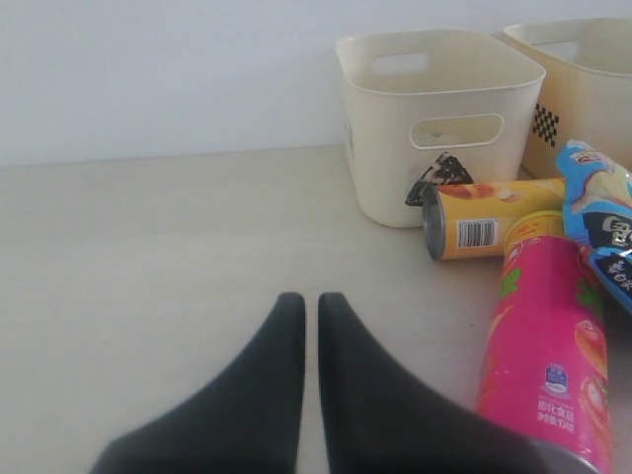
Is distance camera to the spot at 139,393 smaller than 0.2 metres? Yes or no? no
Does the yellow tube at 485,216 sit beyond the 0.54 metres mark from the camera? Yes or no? no
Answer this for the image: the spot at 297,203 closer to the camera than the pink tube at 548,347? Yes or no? no
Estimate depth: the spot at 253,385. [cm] 7.4
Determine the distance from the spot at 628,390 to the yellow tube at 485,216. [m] 0.156
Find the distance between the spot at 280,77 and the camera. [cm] 64.0
